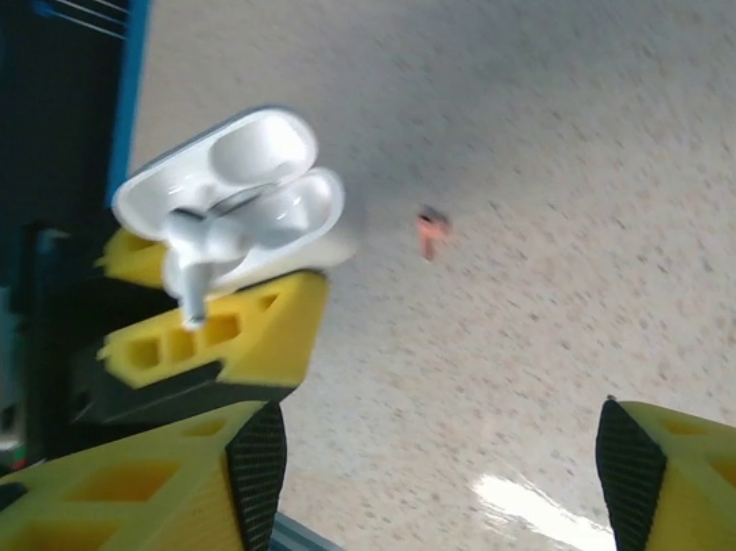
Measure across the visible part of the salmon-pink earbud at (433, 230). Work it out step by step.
Actual size ≈ 3.5 cm
Opposite edges: (433, 208), (433, 259)
Size in pixels = 259 − 208 = 51 px
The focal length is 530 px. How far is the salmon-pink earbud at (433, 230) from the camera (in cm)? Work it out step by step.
Depth = focal length × actual size / size in pixels = 530 × 3.5 / 51 = 36.4 cm
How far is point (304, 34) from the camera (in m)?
0.474
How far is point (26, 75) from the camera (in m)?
0.631
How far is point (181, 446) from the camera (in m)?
0.072
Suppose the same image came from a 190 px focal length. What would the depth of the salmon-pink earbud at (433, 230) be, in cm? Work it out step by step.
Depth = focal length × actual size / size in pixels = 190 × 3.5 / 51 = 13.0 cm
